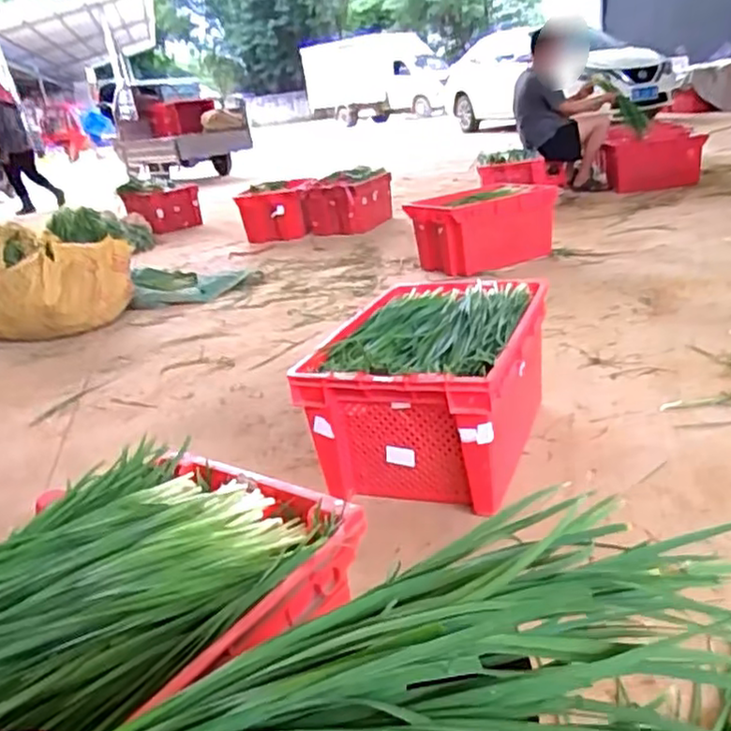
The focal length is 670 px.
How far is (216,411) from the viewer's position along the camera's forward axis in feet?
6.786

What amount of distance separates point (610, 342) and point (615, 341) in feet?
0.050

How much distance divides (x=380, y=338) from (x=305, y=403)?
21.6cm

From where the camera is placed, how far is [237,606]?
0.708 metres

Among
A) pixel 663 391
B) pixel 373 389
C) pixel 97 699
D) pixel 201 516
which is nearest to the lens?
pixel 97 699

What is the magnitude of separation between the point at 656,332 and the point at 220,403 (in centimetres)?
140.7

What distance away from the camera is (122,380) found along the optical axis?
8.053 ft

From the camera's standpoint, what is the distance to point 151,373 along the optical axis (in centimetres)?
246.2

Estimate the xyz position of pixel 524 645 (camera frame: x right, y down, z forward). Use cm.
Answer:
(8.7, 15.2, 35.1)

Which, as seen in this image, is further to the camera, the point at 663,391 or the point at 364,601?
the point at 663,391

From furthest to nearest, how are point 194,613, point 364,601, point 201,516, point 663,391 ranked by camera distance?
point 663,391 > point 201,516 > point 194,613 > point 364,601

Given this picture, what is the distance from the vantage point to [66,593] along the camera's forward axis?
721mm

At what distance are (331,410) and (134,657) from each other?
2.491 ft

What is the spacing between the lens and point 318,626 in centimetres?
41.9

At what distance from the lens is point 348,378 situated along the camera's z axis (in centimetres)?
129.9

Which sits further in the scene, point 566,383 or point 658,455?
point 566,383

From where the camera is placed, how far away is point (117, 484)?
39.13 inches

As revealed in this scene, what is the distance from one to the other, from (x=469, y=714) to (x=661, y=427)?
1.379 m

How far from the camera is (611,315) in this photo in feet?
7.595

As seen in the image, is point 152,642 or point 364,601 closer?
point 364,601

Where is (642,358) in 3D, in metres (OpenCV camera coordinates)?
(0.825, -0.021, 1.923)

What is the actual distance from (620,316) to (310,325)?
119.6 cm

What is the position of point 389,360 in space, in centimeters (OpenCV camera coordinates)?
(5.1, -0.9, 135.1)
